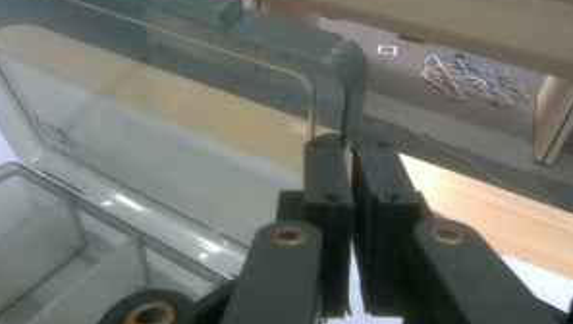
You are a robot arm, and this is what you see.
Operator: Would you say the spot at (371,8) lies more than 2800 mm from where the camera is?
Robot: no
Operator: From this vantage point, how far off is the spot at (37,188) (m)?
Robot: 0.25
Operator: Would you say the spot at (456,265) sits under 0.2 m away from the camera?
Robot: yes
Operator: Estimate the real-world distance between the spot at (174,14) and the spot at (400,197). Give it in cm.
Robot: 9
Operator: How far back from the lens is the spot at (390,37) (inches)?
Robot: 93
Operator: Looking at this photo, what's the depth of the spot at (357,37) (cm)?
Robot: 233
